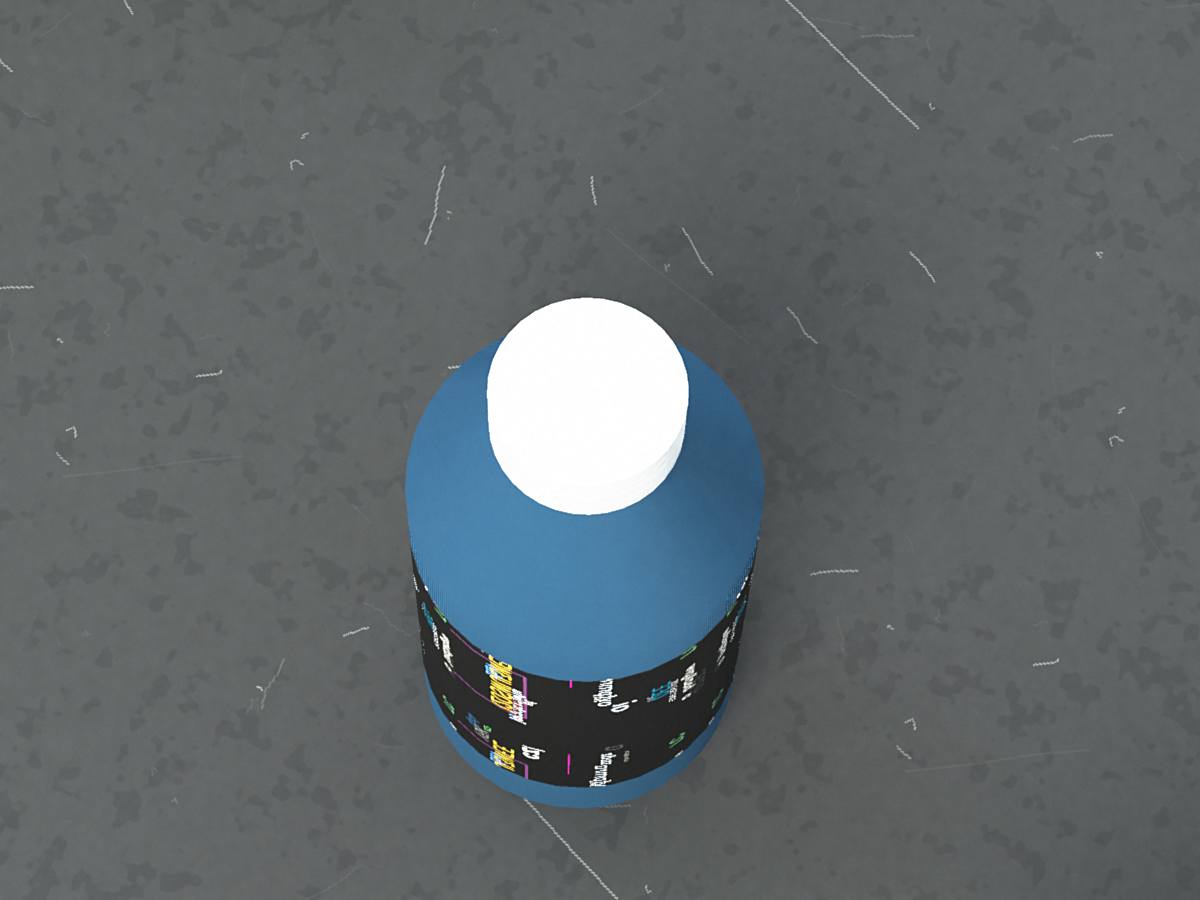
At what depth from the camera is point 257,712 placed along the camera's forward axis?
0.645 m

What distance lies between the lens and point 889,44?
0.695 m

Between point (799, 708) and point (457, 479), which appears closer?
point (457, 479)

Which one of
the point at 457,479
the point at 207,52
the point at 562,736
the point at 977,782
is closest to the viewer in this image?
the point at 457,479

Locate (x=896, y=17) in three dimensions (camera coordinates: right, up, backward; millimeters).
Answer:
(59, 86, -697)

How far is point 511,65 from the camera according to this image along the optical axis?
27.26 inches

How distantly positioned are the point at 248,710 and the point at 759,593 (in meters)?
0.098

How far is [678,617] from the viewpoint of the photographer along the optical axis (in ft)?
1.809

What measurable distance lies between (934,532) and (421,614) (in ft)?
0.375

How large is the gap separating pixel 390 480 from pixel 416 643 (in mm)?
33

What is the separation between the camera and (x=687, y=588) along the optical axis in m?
0.549

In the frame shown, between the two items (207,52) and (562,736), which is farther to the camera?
(207,52)

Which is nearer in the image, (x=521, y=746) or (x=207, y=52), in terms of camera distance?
(x=521, y=746)

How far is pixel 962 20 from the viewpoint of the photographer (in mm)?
697

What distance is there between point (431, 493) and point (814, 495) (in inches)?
5.03

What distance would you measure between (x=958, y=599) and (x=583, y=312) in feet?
0.504

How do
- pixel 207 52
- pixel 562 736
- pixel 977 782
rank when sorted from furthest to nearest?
pixel 207 52, pixel 977 782, pixel 562 736

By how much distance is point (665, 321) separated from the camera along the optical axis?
67.4 cm

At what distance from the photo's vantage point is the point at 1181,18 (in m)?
0.698

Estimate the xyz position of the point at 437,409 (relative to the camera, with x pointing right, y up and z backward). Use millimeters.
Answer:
(-26, 6, -561)

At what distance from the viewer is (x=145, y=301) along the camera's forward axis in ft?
2.210

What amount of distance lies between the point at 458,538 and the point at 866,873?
0.425 ft

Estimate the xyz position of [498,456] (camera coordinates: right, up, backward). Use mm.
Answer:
(-15, -1, -530)
